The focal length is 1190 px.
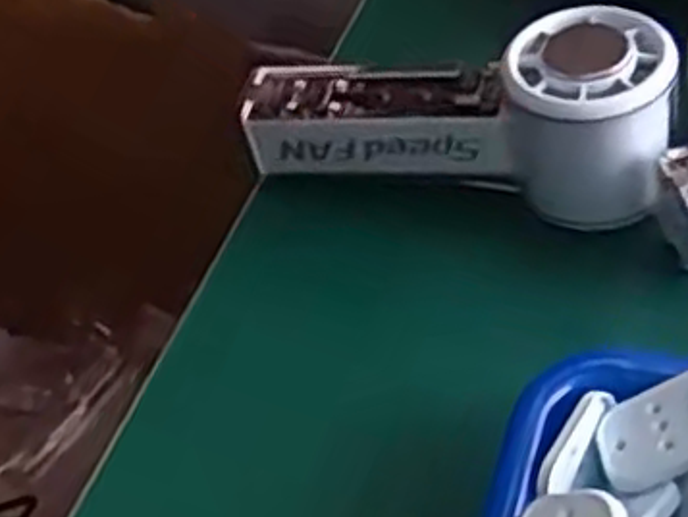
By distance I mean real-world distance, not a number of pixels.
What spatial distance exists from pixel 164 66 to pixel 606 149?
1.578ft

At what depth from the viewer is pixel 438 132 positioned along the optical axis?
415 mm

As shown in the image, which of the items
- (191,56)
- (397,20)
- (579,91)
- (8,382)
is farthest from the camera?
(8,382)

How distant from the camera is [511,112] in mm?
397

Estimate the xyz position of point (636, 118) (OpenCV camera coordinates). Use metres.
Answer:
(0.094, -0.045, 0.376)

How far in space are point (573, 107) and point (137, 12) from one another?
51.8 cm

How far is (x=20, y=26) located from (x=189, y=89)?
0.466 ft

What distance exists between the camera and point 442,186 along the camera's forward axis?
1.413 ft

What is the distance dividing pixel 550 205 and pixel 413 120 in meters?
0.057

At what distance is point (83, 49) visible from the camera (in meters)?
0.839

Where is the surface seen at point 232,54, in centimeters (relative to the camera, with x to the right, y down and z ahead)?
(-7.3, -13.5, 79.3)

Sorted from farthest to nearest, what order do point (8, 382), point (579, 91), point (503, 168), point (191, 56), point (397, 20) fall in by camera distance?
point (8, 382)
point (191, 56)
point (397, 20)
point (503, 168)
point (579, 91)

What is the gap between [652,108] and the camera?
0.375 metres

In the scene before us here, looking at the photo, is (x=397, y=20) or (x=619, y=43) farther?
(x=397, y=20)

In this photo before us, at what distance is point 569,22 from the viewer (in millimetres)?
408

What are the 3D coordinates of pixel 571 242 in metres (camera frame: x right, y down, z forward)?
(0.080, -0.006, 0.414)

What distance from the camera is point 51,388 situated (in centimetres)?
92.1

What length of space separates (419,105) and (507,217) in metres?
0.051

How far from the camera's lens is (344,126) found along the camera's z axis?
1.389ft

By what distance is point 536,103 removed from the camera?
383 millimetres

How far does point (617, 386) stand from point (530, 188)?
4.20 inches

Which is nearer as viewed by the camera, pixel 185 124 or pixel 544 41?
pixel 544 41

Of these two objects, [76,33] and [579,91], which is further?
[76,33]
